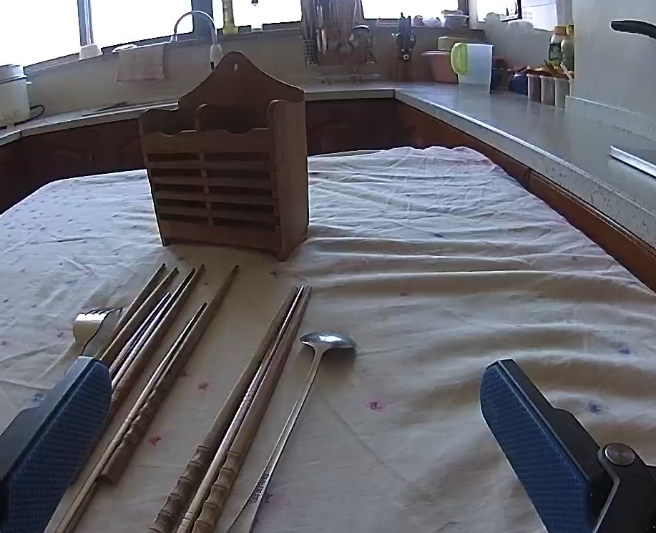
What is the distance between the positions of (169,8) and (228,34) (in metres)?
0.440

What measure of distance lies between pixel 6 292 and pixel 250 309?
245mm

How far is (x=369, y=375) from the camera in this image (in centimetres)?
24.8

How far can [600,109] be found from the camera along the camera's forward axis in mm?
753

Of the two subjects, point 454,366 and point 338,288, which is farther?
point 338,288

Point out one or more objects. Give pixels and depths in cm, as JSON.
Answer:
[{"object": "wooden utensil holder", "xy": [227, 177], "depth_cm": 37.1}, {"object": "fork", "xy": [96, 325], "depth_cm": 28.1}, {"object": "long metal spoon", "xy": [286, 428], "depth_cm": 21.2}]

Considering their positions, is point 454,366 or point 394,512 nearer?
point 394,512

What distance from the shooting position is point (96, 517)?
154mm

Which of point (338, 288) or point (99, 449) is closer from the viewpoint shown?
point (99, 449)

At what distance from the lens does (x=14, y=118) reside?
5.047ft

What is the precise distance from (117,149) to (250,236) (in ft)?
4.186

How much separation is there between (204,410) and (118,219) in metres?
0.359

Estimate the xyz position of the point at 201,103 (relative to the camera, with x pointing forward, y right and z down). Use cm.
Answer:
(41.4, -12.8, -16.5)

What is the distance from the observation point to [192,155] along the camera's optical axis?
0.373 m

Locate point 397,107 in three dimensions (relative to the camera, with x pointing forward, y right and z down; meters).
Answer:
(1.381, 0.235, -0.520)

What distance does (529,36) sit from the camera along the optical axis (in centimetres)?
135.5

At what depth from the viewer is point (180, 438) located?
204 mm

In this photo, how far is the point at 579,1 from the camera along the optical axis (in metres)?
0.730
